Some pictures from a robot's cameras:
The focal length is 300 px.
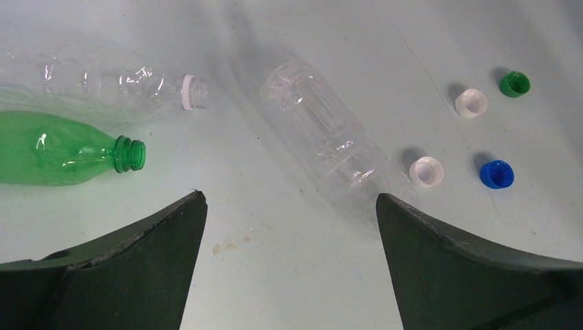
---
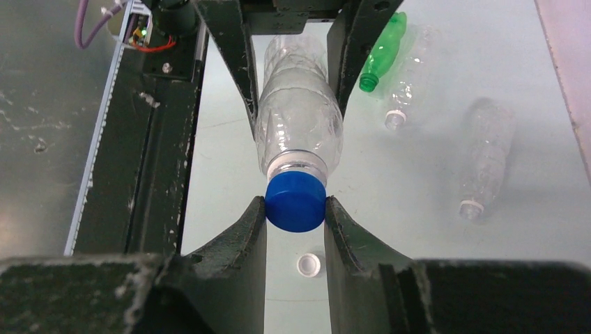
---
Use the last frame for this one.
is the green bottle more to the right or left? Right.
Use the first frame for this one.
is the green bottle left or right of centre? Left.
